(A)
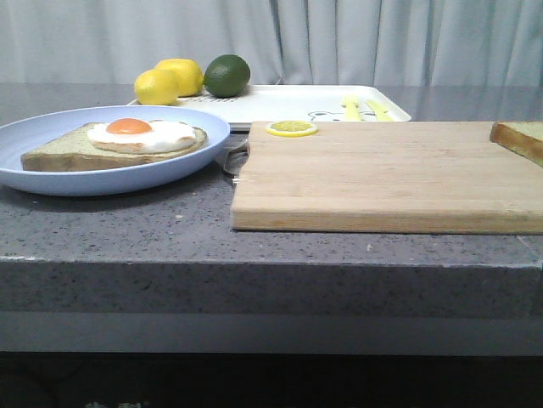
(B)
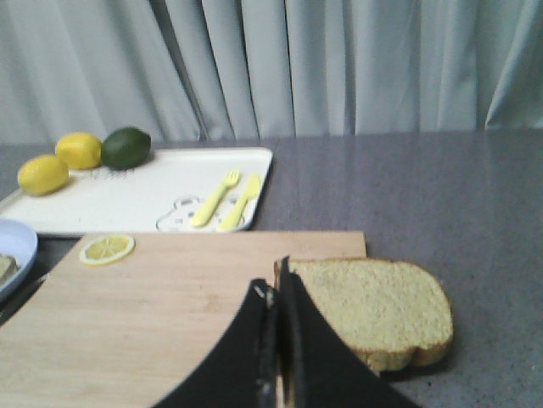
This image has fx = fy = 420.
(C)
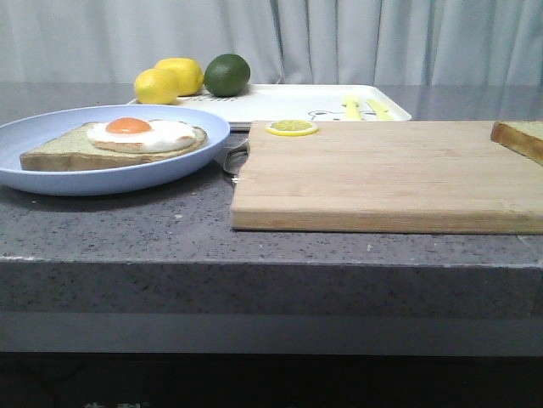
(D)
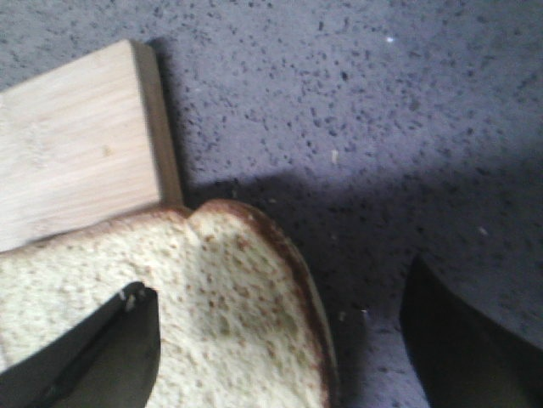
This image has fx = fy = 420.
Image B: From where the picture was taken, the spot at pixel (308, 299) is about 9.8 centimetres away.
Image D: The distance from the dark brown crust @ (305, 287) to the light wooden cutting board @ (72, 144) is 12.3 centimetres.
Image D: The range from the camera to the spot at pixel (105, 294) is 16.2 centimetres.
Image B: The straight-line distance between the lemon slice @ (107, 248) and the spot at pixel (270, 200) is 21.9 centimetres.
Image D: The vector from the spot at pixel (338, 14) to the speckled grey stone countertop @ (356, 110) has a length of 3.7 centimetres.
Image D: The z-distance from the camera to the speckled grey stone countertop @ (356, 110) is 15.8 centimetres.
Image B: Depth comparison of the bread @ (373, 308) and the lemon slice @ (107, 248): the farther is the lemon slice.
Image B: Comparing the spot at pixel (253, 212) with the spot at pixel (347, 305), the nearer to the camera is the spot at pixel (347, 305).
